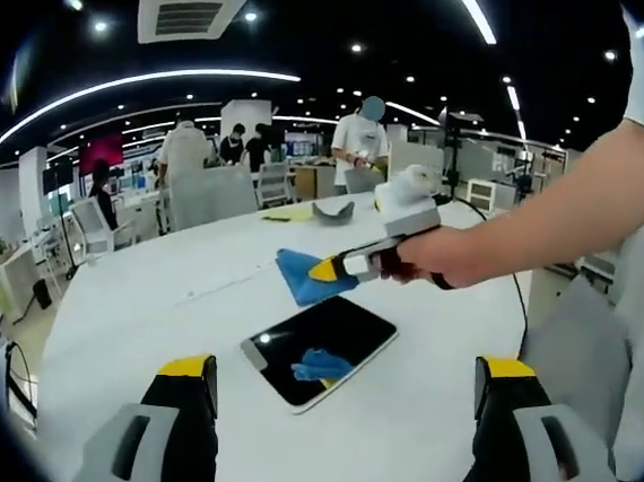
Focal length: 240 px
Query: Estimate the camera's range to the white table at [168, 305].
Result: 17.9 inches
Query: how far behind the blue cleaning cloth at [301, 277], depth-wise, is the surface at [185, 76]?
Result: 117.1 inches
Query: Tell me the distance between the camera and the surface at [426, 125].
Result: 217.8 inches
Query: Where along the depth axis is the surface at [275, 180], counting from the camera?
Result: 127.7 inches
